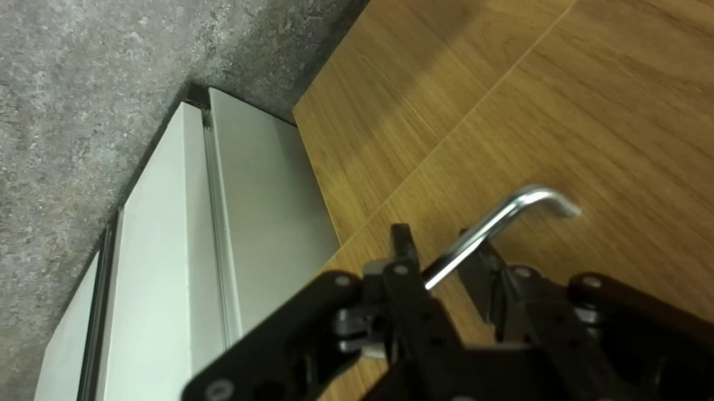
Find the distance between the white panel located at (153, 262) and the camera. Answer in centimetres. Digits only.
Answer: 58.1
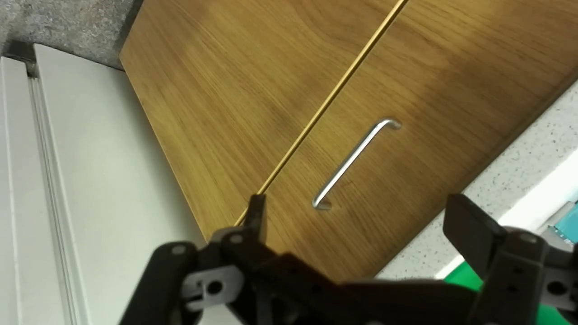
Find the distance between the white panel located at (108, 149) and the camera. Answer in centimetres. Digits only.
Answer: 58.9
